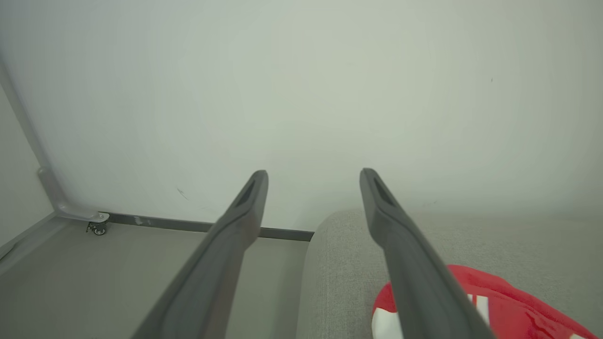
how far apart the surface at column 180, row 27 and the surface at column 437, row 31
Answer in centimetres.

around 58.3 centimetres

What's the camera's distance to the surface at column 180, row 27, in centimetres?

around 54.1 centimetres

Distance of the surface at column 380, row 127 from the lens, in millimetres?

around 608 millimetres

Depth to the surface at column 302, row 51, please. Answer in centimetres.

around 54.1 centimetres

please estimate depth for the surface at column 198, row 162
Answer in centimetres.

around 71.7 centimetres

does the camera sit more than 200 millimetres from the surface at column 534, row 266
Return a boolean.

true

